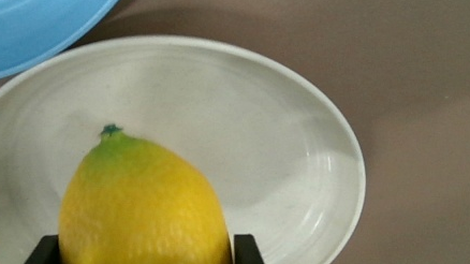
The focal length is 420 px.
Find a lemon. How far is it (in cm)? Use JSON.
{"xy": [146, 247], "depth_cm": 13.0}
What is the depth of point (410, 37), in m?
0.185
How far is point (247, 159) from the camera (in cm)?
20.7
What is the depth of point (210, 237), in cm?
14.0
